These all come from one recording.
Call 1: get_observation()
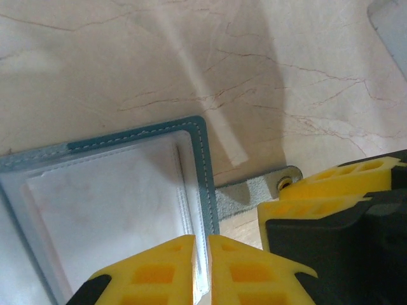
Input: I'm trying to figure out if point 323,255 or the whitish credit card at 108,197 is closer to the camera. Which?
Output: point 323,255
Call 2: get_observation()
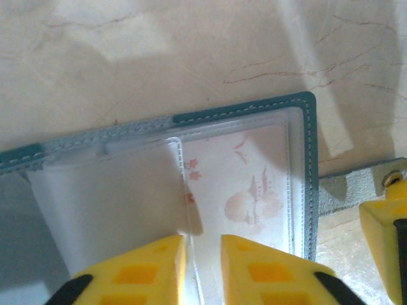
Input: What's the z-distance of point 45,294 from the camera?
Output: around 3.6 in
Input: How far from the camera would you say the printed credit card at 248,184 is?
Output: around 4.1 in
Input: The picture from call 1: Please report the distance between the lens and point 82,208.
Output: around 3.9 in
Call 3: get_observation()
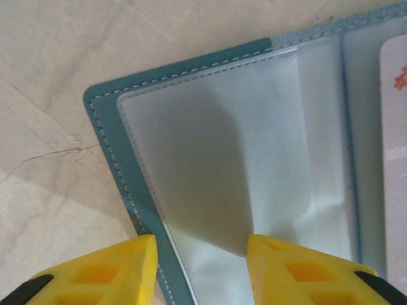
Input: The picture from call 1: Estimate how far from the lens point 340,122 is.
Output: around 6.2 in
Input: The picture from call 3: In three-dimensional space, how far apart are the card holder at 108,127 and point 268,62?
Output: around 2.2 in
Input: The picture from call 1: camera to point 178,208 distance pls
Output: around 4.7 in
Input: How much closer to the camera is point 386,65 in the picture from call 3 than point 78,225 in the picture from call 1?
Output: 1.1 in
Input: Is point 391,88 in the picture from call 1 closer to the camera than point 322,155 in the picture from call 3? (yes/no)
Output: no
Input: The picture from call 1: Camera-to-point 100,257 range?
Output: around 4.1 in
